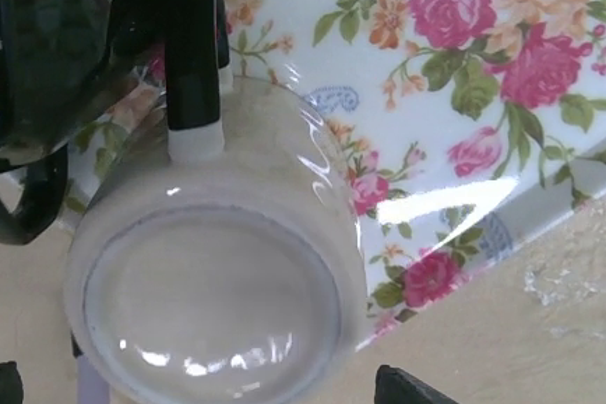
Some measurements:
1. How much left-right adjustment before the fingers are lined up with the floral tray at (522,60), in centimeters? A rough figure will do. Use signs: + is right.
11
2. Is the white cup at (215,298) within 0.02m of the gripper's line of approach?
yes
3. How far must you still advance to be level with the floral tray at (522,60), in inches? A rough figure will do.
4
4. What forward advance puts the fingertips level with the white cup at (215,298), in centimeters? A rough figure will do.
2
